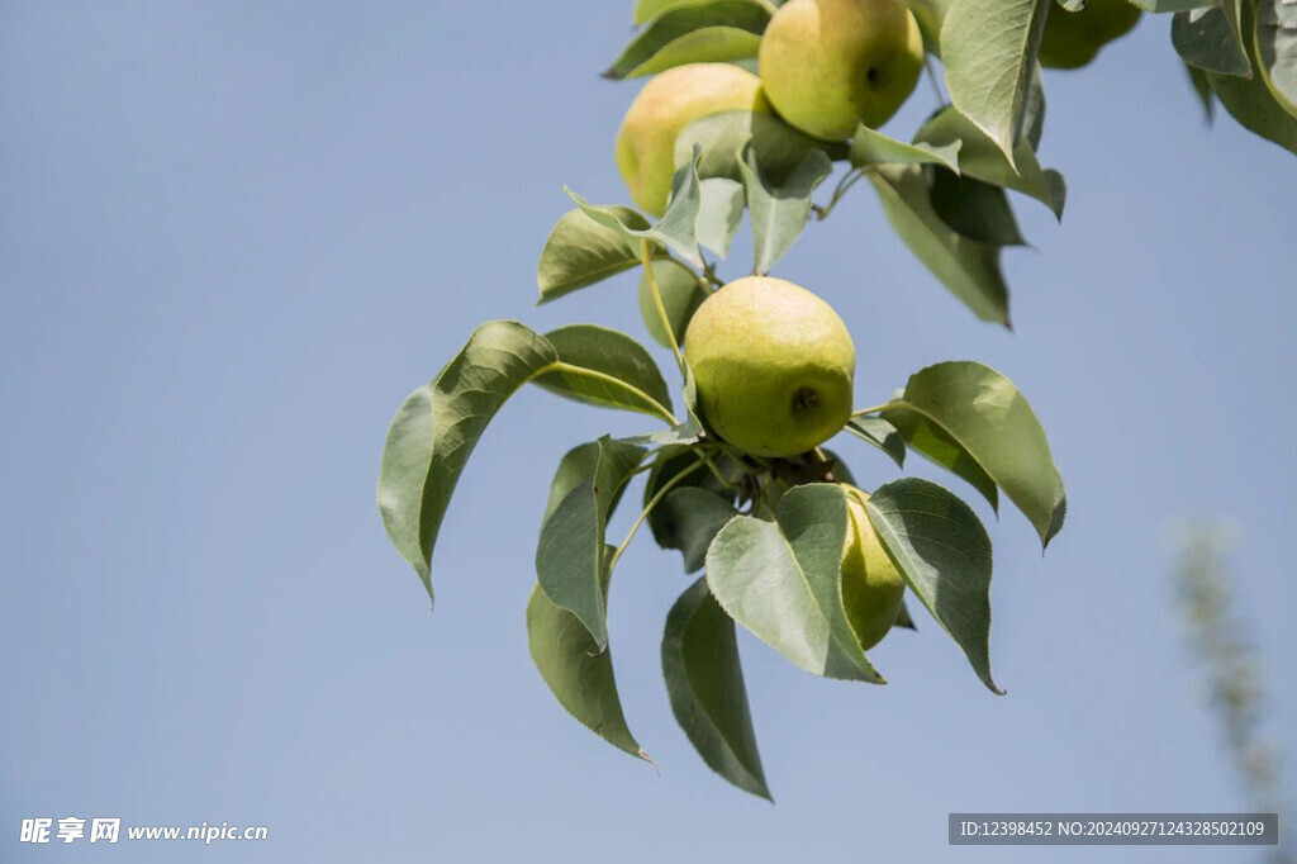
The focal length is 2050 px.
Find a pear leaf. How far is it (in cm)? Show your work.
Position in the image: (450, 432)
Edges: (390, 539), (512, 321)
Apparent size = √((512 − 390)² + (539 − 321)²) = 250 px
Actual size ≈ 8.6 cm
Distance = focal length × actual size / apparent size = 2050 × 8.6 / 250 = 70.5 cm
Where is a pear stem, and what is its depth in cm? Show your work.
Position in the image: (659, 304)
Edges: (642, 243), (683, 374)
Apparent size = √((683 − 642)² + (374 − 243)²) = 137 px
Actual size ≈ 5.4 cm
Distance = focal length × actual size / apparent size = 2050 × 5.4 / 137 = 80.8 cm
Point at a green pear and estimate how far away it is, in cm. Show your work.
Position in the image: (770, 366)
Edges: (726, 284), (815, 446)
Apparent size = √((815 − 726)² + (446 − 284)²) = 185 px
Actual size ≈ 6.6 cm
Distance = focal length × actual size / apparent size = 2050 × 6.6 / 185 = 73.1 cm
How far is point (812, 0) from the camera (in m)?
0.840
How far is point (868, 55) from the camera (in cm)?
82.9
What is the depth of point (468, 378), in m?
0.719
